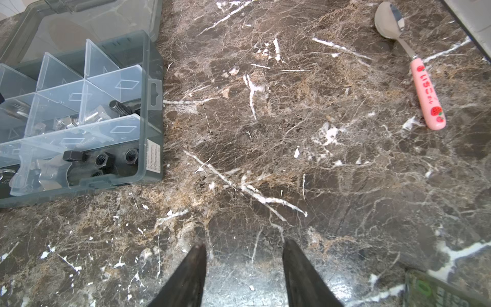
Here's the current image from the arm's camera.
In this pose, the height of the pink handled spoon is 18 millimetres.
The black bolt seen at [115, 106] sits 226 millimetres from the camera.
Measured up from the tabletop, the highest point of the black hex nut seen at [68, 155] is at 24 millimetres.
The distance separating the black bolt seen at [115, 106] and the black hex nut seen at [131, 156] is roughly 64 millimetres.
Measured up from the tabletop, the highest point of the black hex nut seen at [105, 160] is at 15 millimetres.
